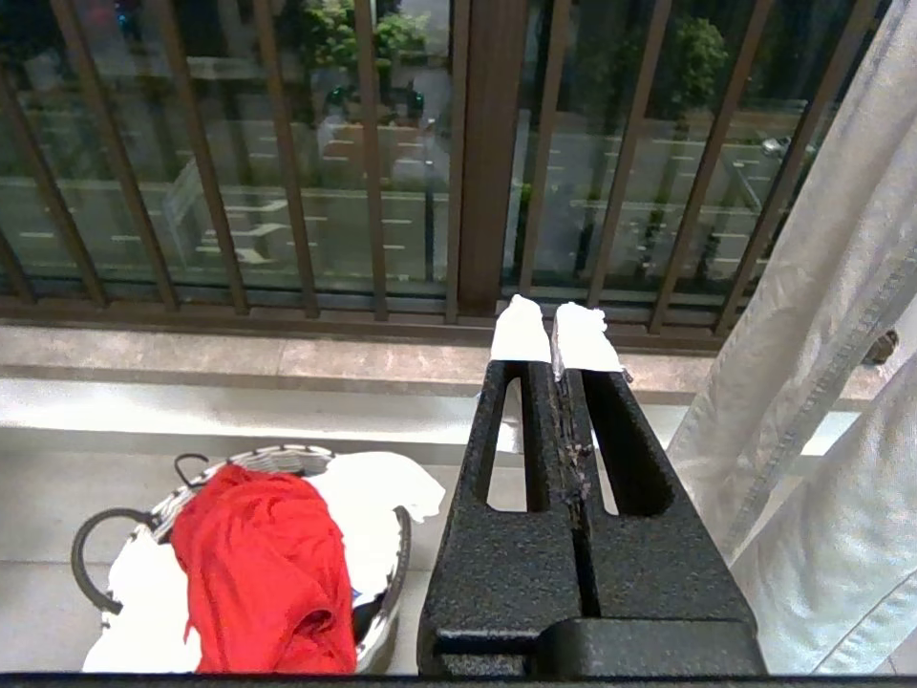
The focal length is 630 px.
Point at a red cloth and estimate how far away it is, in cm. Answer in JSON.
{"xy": [256, 538], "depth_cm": 81.4}
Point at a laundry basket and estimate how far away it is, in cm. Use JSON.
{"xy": [277, 460], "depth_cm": 97.3}
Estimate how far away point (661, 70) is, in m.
0.90
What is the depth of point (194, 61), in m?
0.89
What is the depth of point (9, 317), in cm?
118.4
